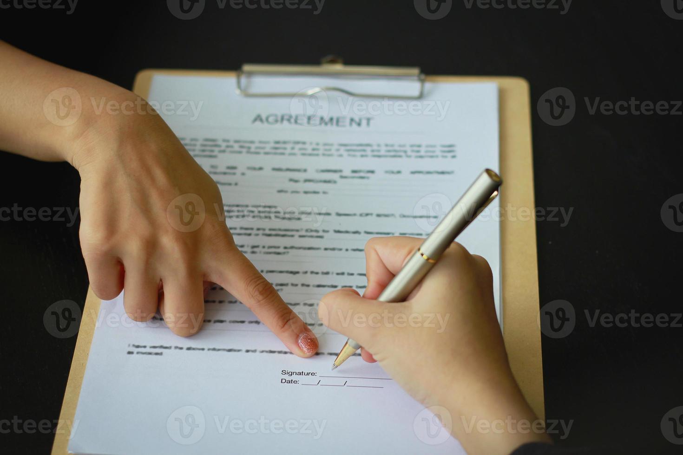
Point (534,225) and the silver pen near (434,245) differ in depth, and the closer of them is the silver pen near (434,245).
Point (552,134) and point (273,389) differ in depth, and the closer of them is point (273,389).
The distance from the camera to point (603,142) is 21.5 in.
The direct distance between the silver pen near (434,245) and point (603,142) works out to 8.5 in.
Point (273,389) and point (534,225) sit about 7.7 in from each other.
